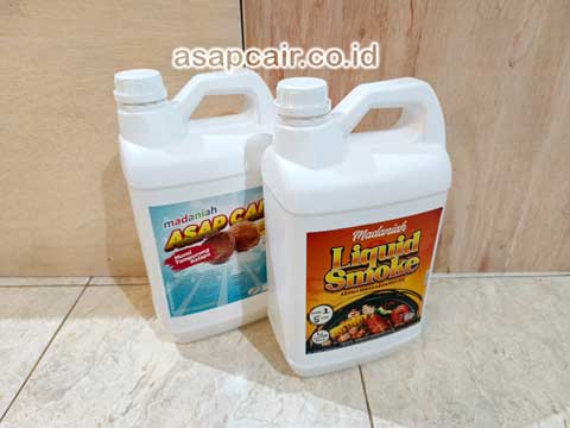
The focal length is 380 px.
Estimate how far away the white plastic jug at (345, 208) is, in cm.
43.6
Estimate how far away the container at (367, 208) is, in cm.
43.6
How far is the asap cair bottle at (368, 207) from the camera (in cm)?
43.6
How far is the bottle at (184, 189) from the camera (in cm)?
48.8
